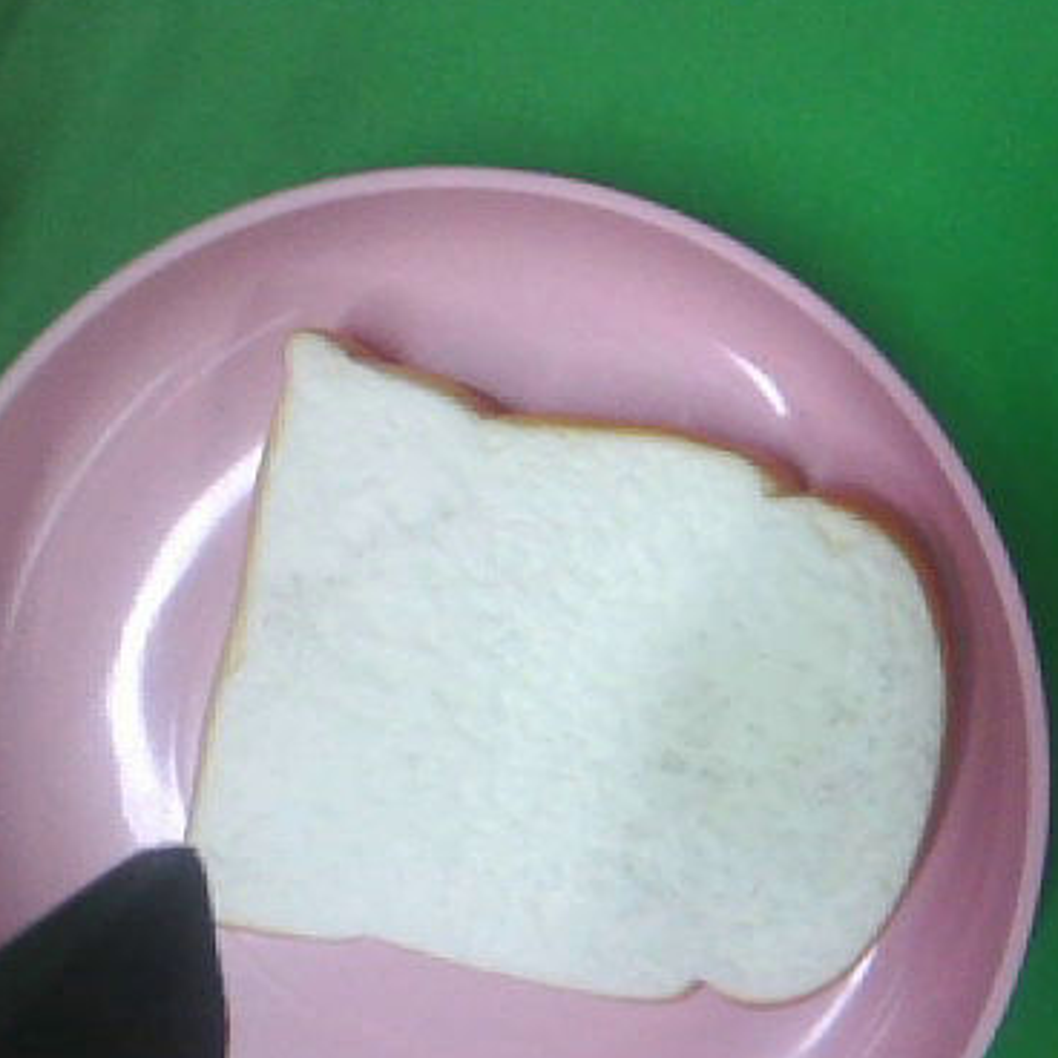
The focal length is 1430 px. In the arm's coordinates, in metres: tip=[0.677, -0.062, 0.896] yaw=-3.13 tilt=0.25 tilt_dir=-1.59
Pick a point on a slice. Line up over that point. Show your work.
Slice: pixel (579, 705)
Spot straight below the gripper: (684, 648)
Offset right in the image ≈ -0.019 m
Offset up in the image ≈ -0.010 m
Image right, in the arm's axes = (cos(yaw), sin(yaw)) = (cos(-3.13), sin(-3.13)) = (-1.000, -0.012)
Image up, in the arm's axes = (-sin(yaw), cos(yaw)) = (0.012, -1.000)
Move = offset right × image right + offset up × image up = -0.019 × (-1.000, -0.012) + (-0.010) × (0.012, -1.000) = (0.019, 0.010) m
Goal = tip + move = (0.677, -0.062) + (0.019, 0.010) = (0.696, -0.052) m
Length of the move = √(0.019² + 0.010²) = 0.021 m
Lined up before moving (within 0.02 m)? 0.021 ≥ 0.02, so no
